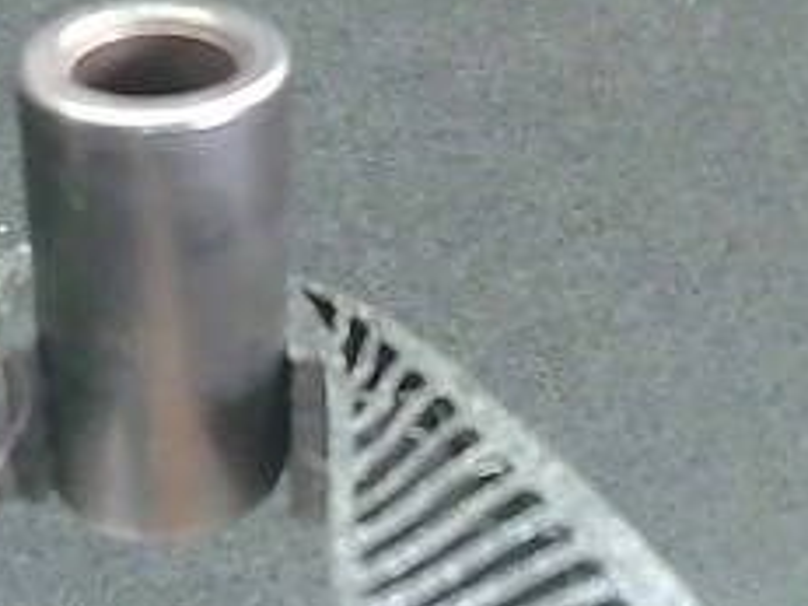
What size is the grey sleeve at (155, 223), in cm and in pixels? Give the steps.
Real size ≈ 4.2 cm
Endpoints: (155, 1), (155, 537)
Size in the image = 537 − 1 = 536 px
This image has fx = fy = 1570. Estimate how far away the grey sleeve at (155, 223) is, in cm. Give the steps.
Distance = focal length × real size ÷ size in the image = 1570 × 4.2 ÷ 536 = 12.3 cm
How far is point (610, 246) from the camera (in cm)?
27.9
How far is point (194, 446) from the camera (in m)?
0.121
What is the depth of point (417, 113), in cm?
27.3
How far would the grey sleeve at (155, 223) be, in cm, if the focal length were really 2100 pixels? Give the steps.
Distance = focal length × real size ÷ size in the image = 2100 × 4.2 ÷ 536 = 16.5 cm
